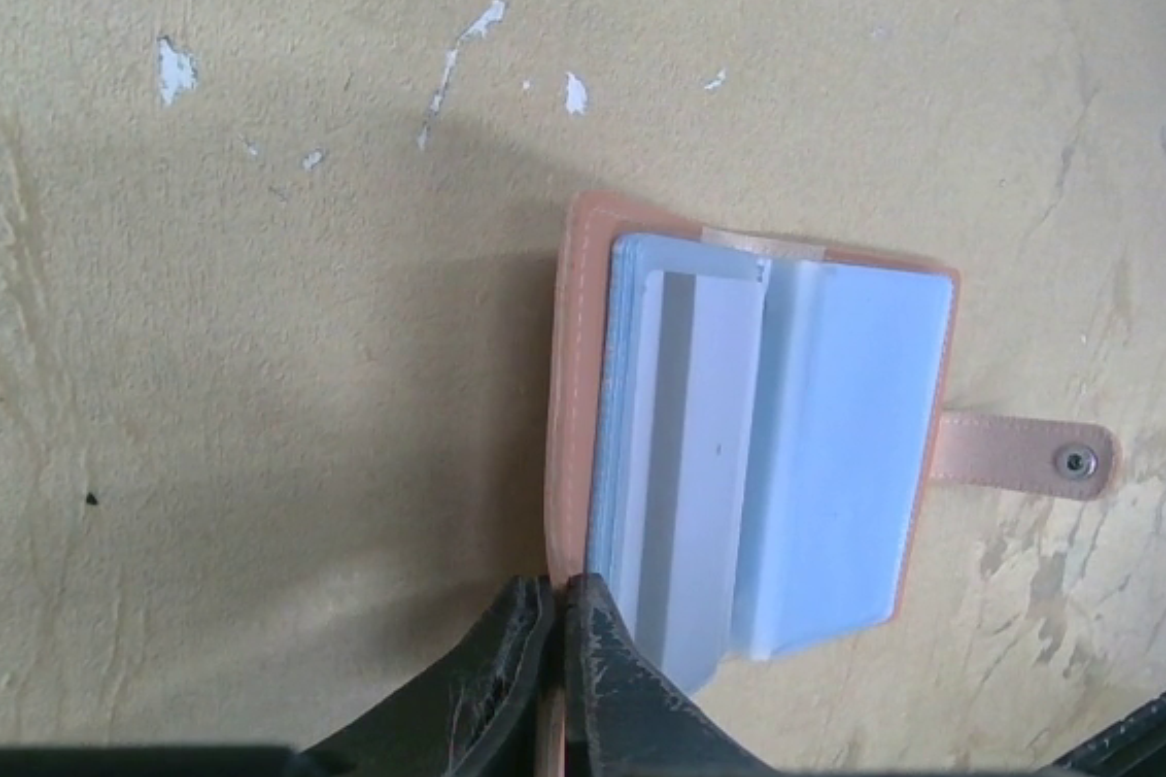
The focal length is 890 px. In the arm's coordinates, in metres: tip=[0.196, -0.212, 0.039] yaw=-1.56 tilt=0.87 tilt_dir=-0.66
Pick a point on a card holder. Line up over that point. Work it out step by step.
Card holder: pixel (571, 355)
Where the gripper would land: (468, 546)
Offset right in the picture: about 0.005 m
Offset up in the picture: about 0.039 m
Picture right, in the arm's axes = (cos(yaw), sin(yaw)) = (cos(-1.56), sin(-1.56)) = (0.011, -1.000)
Picture up, in the arm's axes = (-sin(yaw), cos(yaw)) = (1.000, 0.011)
Move = offset right * picture right + offset up * picture up = 0.005 * (0.011, -1.000) + 0.039 * (1.000, 0.011) = (0.039, -0.005) m
New position = tip + move = (0.196, -0.212) + (0.039, -0.005) = (0.235, -0.217) m
Distance to move = sqrt(0.039^2 + (-0.005)^2) = 0.039 m
Lined up before the move (within 0.02 m)? 0.039 >= 0.02, so no
